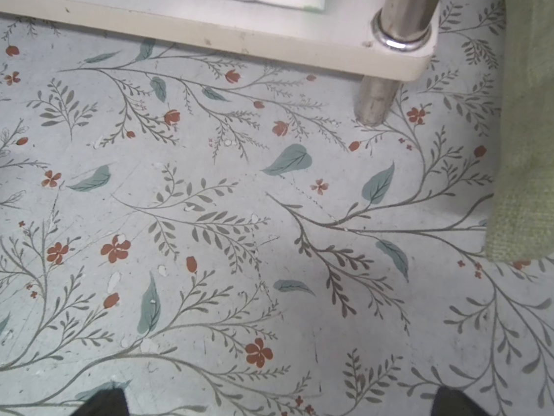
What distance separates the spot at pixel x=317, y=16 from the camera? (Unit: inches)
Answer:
~7.2 inches.
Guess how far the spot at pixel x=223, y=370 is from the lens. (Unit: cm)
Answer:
~18.0 centimeters.
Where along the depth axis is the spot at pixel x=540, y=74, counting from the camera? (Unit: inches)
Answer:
~6.4 inches.
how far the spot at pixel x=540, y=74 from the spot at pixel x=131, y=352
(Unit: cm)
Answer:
~25.1 centimeters.
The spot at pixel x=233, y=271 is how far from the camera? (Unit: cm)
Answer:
~20.0 centimeters.
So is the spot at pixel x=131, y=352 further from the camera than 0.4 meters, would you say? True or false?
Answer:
False.
